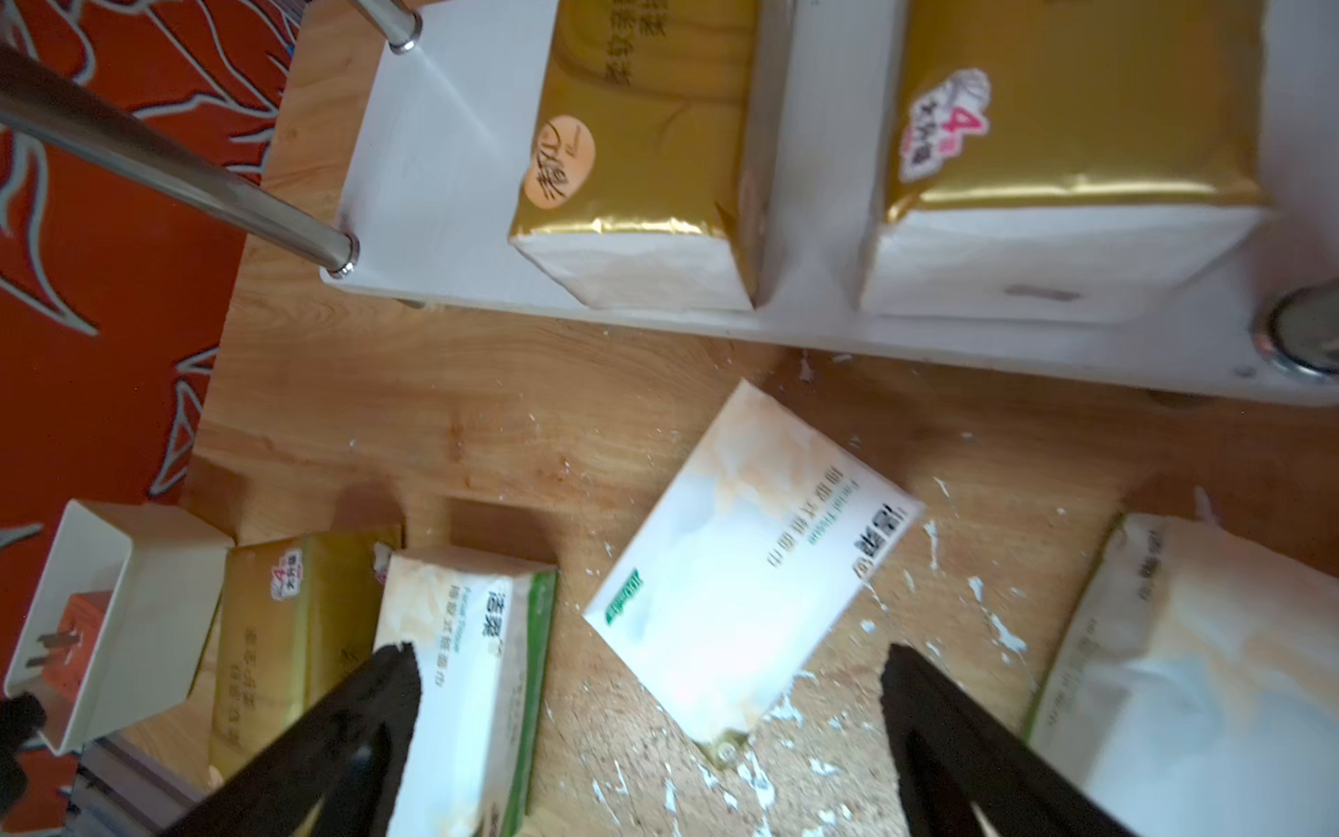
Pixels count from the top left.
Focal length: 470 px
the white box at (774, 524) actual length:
13.2 cm
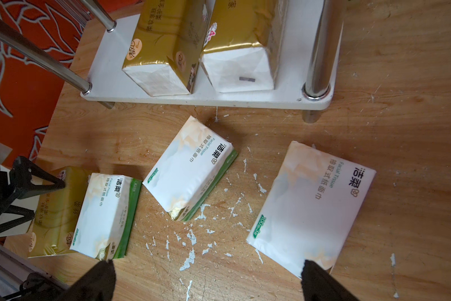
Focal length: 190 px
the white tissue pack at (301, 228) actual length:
12.9 cm
